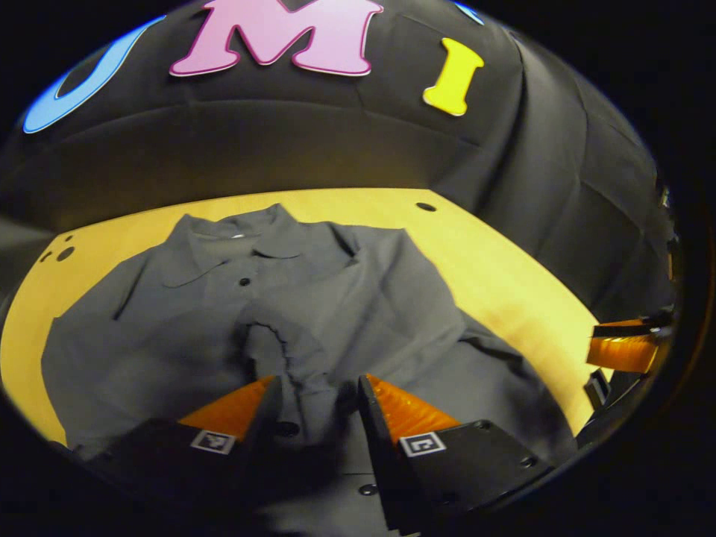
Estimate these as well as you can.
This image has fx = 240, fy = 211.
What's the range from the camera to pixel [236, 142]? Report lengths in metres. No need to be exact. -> That's 0.35 m.
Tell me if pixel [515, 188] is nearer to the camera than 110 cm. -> Yes
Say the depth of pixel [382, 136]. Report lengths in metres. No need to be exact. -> Approximately 0.47 m.
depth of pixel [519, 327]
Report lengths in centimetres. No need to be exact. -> Roughly 27 cm.
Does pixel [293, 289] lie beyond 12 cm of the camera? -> Yes
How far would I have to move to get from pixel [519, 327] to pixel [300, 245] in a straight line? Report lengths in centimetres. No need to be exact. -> Close to 33 cm.
